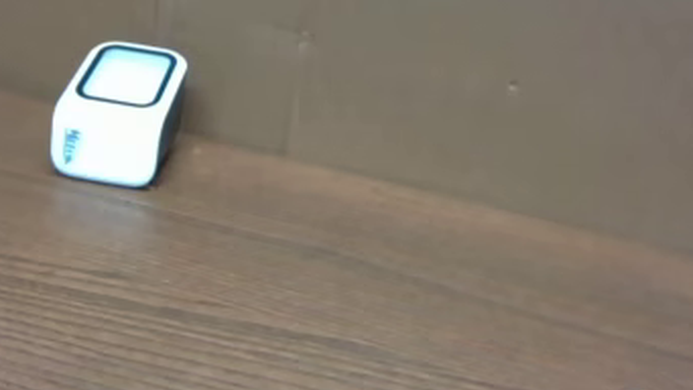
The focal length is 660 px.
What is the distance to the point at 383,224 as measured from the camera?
56.3 cm

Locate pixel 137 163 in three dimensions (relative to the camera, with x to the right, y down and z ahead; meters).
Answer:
(-0.171, -0.026, 0.526)

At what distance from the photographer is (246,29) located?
617 mm

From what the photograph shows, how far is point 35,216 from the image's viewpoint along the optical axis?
18.59 inches

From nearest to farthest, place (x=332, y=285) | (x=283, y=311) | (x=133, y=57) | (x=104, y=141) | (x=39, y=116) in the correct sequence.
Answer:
(x=283, y=311) < (x=332, y=285) < (x=104, y=141) < (x=133, y=57) < (x=39, y=116)

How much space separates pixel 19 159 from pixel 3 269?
0.560 ft

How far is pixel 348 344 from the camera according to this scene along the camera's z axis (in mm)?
411

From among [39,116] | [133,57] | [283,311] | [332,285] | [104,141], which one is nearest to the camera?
[283,311]

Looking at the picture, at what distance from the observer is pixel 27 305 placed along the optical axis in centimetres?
38.3

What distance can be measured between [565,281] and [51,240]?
1.270ft

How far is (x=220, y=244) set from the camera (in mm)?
485

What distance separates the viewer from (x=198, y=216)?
517 millimetres

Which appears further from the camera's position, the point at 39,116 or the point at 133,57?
the point at 39,116

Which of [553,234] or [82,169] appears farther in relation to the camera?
[553,234]

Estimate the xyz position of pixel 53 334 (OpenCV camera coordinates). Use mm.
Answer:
(-168, 80, 367)

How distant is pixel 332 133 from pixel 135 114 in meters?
0.20

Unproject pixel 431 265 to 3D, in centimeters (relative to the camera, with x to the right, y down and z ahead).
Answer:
(6.4, 5.3, 51.4)

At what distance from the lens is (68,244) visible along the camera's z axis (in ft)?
1.47

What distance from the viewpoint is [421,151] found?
62.7cm

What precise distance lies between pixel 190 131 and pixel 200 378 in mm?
363

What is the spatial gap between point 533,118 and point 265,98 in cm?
24.9

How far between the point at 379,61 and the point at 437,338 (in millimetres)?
275

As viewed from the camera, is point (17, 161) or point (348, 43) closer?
point (17, 161)
